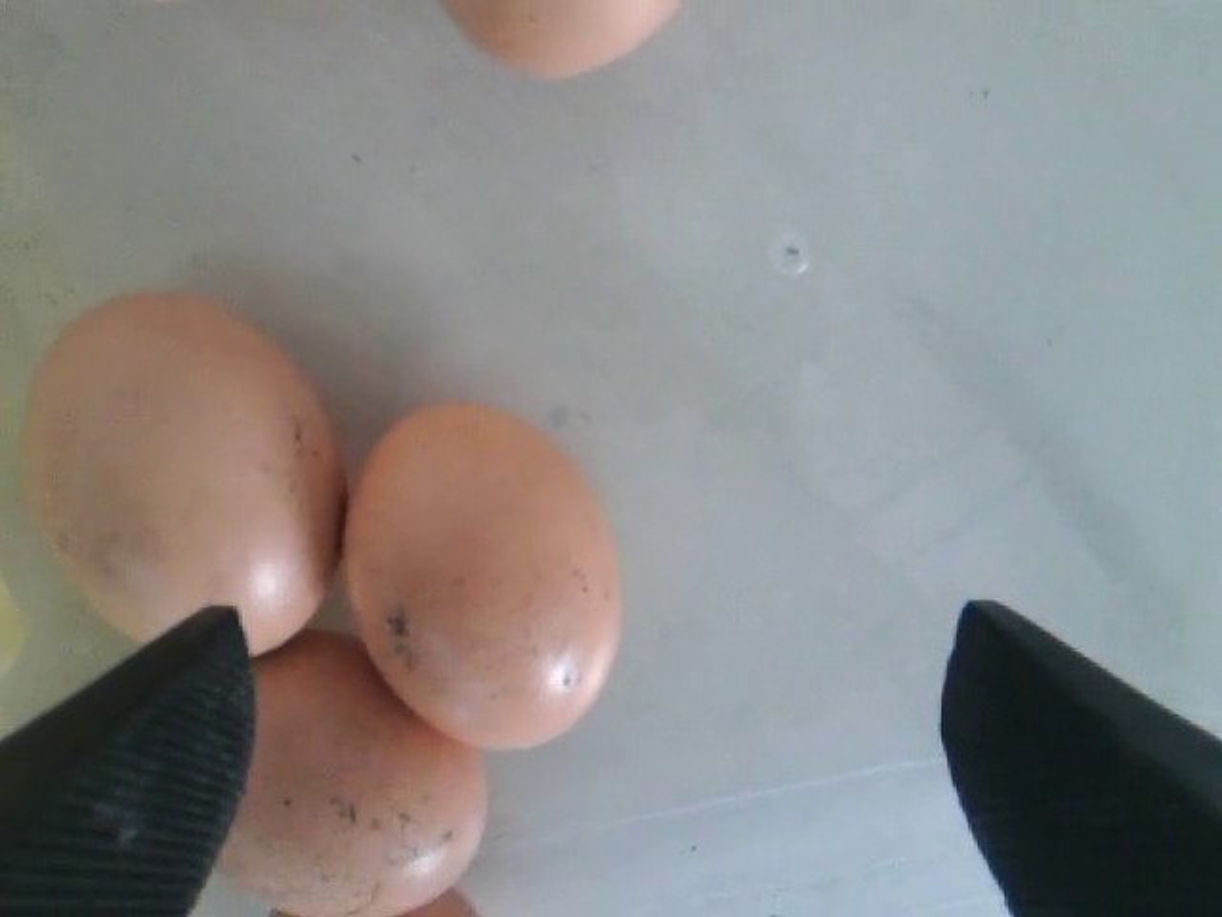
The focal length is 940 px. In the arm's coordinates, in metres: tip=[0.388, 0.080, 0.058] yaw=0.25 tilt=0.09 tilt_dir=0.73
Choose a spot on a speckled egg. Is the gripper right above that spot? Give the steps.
Speckled egg: at (482, 575)
Where the gripper would land: (594, 612)
Error right in the picture ≈ -0.016 m
Error up in the picture ≈ 0.006 m
Picture right, in the arm's axes = (cos(yaw), sin(yaw)) = (cos(0.25), sin(0.25)) = (0.969, 0.247)
Picture up, in the arm's axes = (-sin(yaw), cos(yaw)) = (-0.247, 0.969)
Move = error right × picture right + error up × picture up = -0.016 × (0.969, 0.247) + 0.006 × (-0.247, 0.969) = (-0.017, 0.002) m
New position = tip + move = (0.388, 0.080) + (-0.017, 0.002) = (0.371, 0.082) m
Distance to move = √((-0.017)² + 0.002²) = 0.017 m
Lined up (within 0.02 m)? 0.017 < 0.02, so yes
